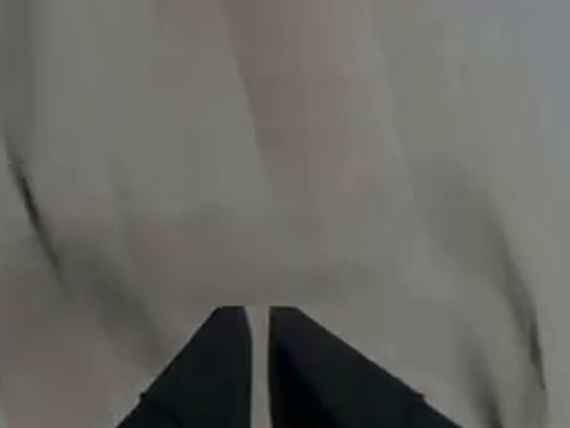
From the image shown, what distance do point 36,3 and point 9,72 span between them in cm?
2.0

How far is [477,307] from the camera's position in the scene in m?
0.222

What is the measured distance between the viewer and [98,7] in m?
0.189

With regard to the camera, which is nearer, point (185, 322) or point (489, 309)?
point (185, 322)

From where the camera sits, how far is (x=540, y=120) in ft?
0.747

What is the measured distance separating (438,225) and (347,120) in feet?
0.134

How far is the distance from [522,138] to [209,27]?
10.0 centimetres

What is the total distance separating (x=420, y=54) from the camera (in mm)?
216

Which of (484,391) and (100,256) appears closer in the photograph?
(100,256)

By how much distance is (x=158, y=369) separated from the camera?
0.635ft

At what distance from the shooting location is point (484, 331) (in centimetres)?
22.2

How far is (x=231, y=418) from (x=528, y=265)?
0.174m

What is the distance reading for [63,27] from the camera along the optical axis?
0.610 feet

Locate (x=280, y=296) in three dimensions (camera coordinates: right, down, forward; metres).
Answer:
(-0.002, 0.023, 0.204)

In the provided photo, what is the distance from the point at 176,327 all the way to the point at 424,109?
0.313ft

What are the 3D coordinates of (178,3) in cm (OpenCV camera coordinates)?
(-3.0, -5.8, 19.5)

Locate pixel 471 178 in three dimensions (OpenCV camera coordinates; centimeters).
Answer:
(5.4, -1.1, 22.1)

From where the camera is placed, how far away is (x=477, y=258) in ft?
0.727

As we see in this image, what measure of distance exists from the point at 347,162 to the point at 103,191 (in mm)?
70

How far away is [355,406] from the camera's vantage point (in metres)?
0.074

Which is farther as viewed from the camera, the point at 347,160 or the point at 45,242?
the point at 347,160
